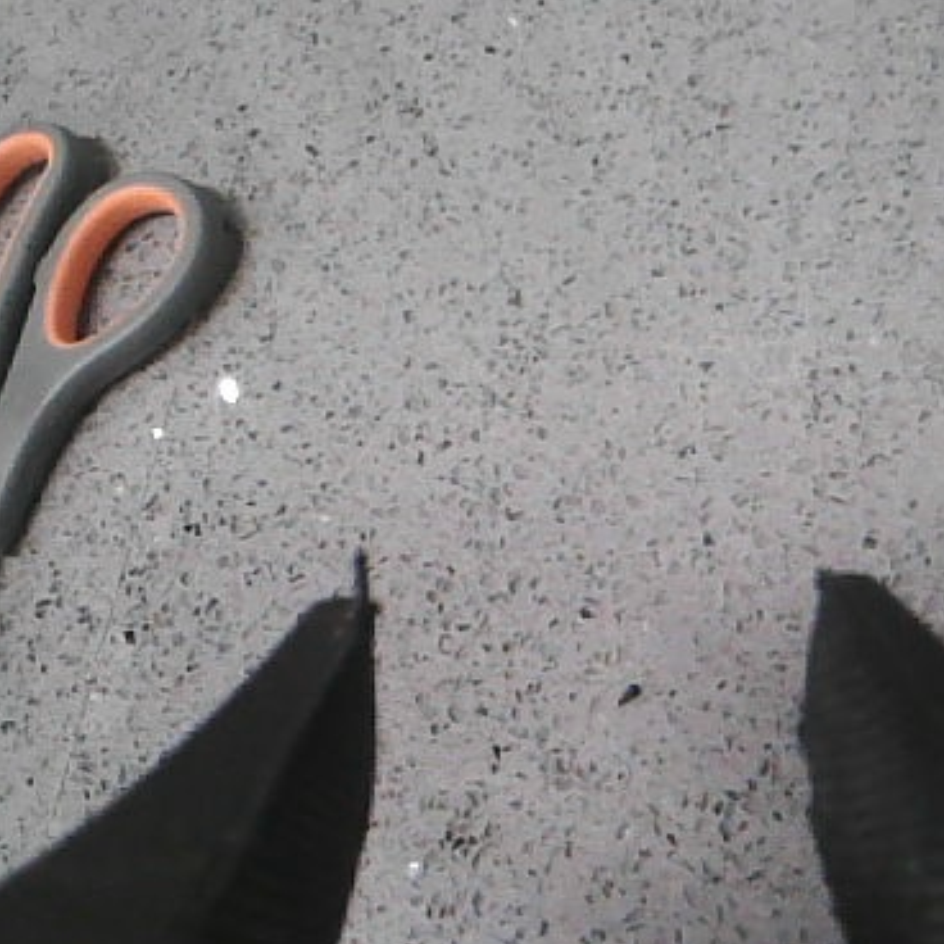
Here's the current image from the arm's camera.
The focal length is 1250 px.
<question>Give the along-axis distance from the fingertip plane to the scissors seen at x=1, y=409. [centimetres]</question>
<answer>15.9 cm</answer>
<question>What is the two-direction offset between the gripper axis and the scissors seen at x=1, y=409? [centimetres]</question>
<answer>left 12.9 cm; down 4.2 cm</answer>
